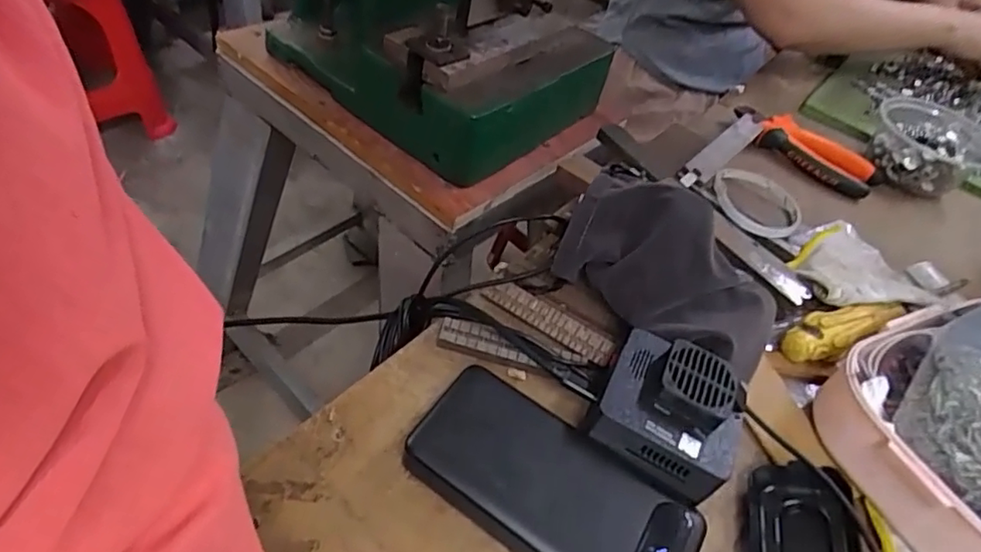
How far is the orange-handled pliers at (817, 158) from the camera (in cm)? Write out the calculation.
Edge pixels: (733, 109), (872, 186)
Actual span across the view ~ 16.2 cm
Apparent span = sqrt((872 - 733)**2 + (186 - 109)**2) = 159 px
Focal length ~ 590 px
Depth = focal length * actual span / apparent span = 590 * 16.2 / 159 = 60.1 cm
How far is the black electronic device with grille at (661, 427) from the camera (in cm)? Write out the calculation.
Edge pixels: (592, 405), (730, 477)
Actual span across the view ~ 9.0 cm
Apparent span = sqrt((730 - 592)**2 + (477 - 405)**2) = 156 px
Depth = focal length * actual span / apparent span = 590 * 9.0 / 156 = 34.0 cm
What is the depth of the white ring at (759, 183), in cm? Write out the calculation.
Edge pixels: (712, 181), (800, 225)
Actual span across the view ~ 8.7 cm
Apparent span = sqrt((800 - 712)**2 + (225 - 181)**2) = 98 px
Depth = focal length * actual span / apparent span = 590 * 8.7 / 98 = 52.4 cm
